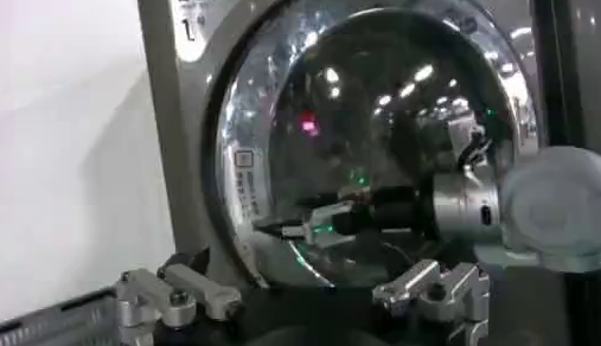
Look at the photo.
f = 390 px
Seen from the camera, of point (494, 46) and point (295, 26) the further one is point (494, 46).
Measured from the camera, point (378, 81) is 24.8 inches away.
From the lens, point (543, 87) is about 30.3 inches away.
The door seen at (375, 119) lies at roughly 24.9 inches from the camera.
In this image, the depth of point (216, 157) is roughly 21.1 inches.
The z-distance from the camera to point (311, 276) is 21.8 inches.
